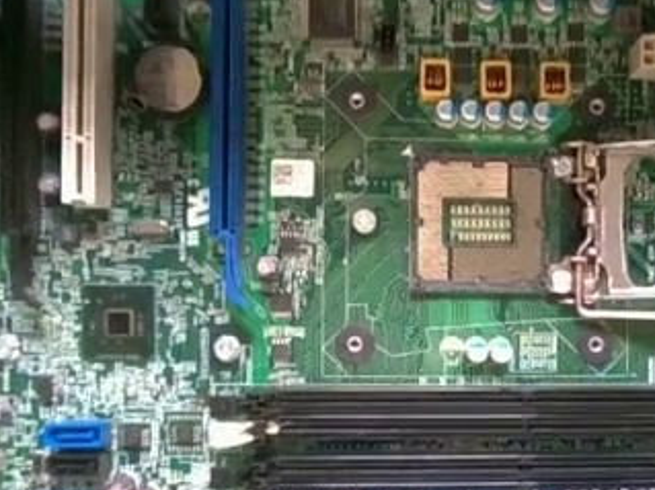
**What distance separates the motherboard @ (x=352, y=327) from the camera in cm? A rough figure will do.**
25

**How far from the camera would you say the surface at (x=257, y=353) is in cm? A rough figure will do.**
25

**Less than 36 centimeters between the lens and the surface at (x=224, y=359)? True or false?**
true

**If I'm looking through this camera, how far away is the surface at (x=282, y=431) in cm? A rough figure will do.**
24

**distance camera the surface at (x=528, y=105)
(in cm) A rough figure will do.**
25

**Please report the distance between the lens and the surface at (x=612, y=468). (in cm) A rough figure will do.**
23

